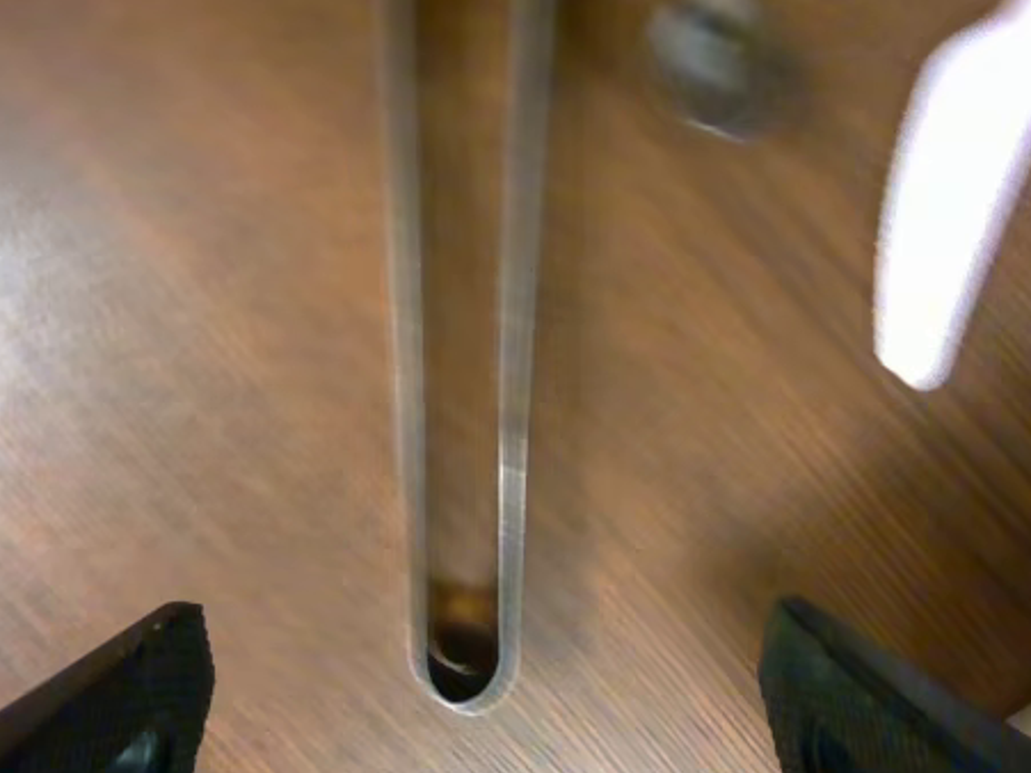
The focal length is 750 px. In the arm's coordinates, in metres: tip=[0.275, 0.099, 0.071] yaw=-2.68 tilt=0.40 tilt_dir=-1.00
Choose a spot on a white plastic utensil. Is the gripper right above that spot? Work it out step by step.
White plastic utensil: pixel (1000, 74)
Where the gripper would land: (503, 501)
Error right in the picture ≈ 0.109 m
Error up in the picture ≈ 0.099 m
Picture right, in the arm's axes = (cos(yaw), sin(yaw)) = (cos(-2.68), sin(-2.68)) = (-0.895, -0.445)
Picture up, in the arm's axes = (-sin(yaw), cos(yaw)) = (0.445, -0.895)
Move = error right × picture right + error up × picture up = 0.109 × (-0.895, -0.445) + 0.099 × (0.445, -0.895) = (-0.053, -0.137) m
Goal = tip + move = (0.275, 0.099) + (-0.053, -0.137) = (0.222, -0.038) m
Distance to move = √((-0.053)² + (-0.137)²) = 0.147 m
Lined up (within 0.02 m)? 0.147 ≥ 0.02, so no
